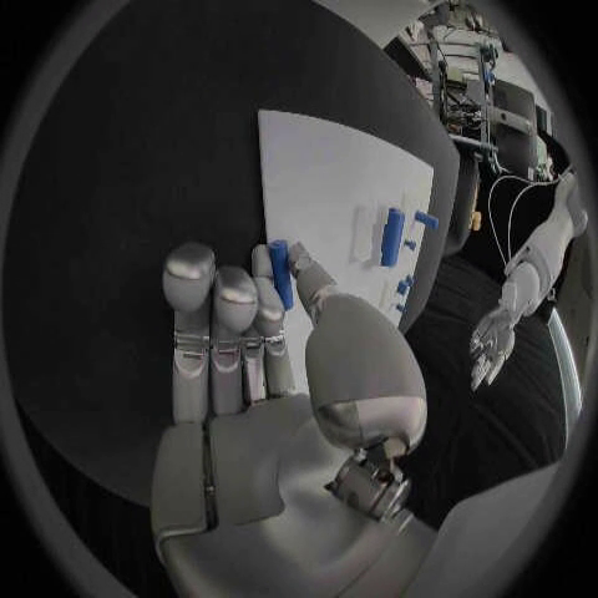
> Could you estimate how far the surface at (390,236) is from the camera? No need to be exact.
18 centimeters
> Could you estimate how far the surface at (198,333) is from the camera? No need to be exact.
8 centimeters
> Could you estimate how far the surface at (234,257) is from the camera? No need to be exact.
13 centimeters
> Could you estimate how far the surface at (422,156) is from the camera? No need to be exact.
21 centimeters
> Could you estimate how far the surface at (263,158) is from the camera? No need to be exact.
10 centimeters
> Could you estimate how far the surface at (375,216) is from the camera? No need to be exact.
19 centimeters
